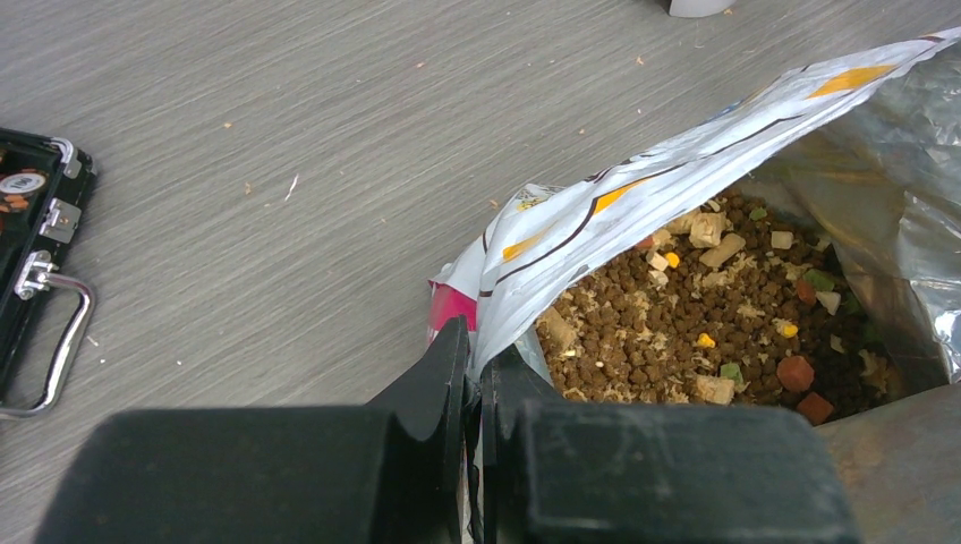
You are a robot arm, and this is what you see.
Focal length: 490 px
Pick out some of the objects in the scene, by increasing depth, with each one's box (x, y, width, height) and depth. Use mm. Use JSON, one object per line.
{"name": "beige dried food chunk", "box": [689, 213, 37, 35], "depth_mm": 300}
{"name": "beige dried food chunk", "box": [699, 233, 47, 36], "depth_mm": 302}
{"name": "black case", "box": [0, 129, 96, 290], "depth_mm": 354}

